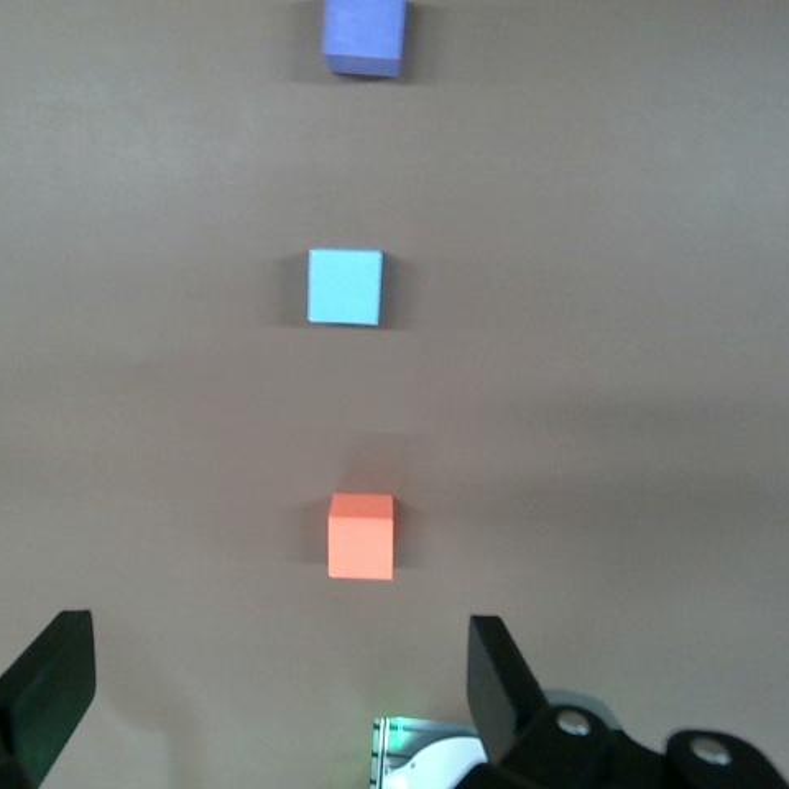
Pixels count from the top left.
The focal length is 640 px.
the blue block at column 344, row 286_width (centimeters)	6.6
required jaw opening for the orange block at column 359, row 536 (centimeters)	6.5
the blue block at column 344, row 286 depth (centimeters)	54.0
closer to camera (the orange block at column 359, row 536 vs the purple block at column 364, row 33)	purple block
